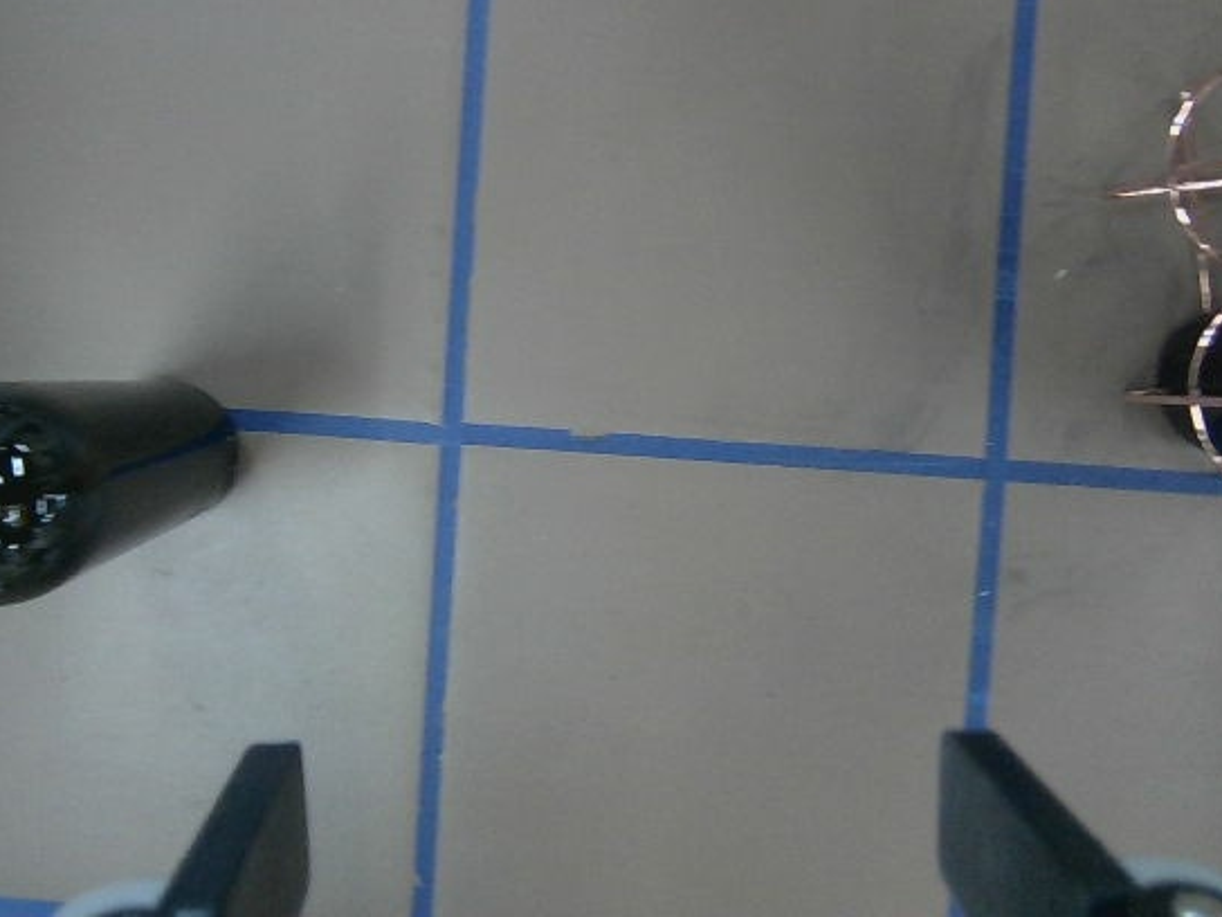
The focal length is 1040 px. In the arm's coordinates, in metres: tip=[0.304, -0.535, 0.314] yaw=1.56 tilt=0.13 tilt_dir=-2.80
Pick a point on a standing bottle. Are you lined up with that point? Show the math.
Standing bottle: at (39, 488)
Going straight down, the gripper lands at: (599, 526)
Offset right in the image: about -0.172 m
Offset up in the image: about 0.032 m
Image right, in the arm's axes = (cos(yaw), sin(yaw)) = (cos(1.56), sin(1.56)) = (0.011, 1.000)
Image up, in the arm's axes = (-sin(yaw), cos(yaw)) = (-1.000, 0.011)
Move = offset right * image right + offset up * image up = -0.172 * (0.011, 1.000) + 0.032 * (-1.000, 0.011) = (-0.034, -0.172) m
Target = tip + move = (0.304, -0.535) + (-0.034, -0.172) = (0.270, -0.707) m
Length of the move = sqrt((-0.034)^2 + (-0.172)^2) = 0.175 m
Lined up (within 0.02 m)? 0.175 >= 0.02, so no
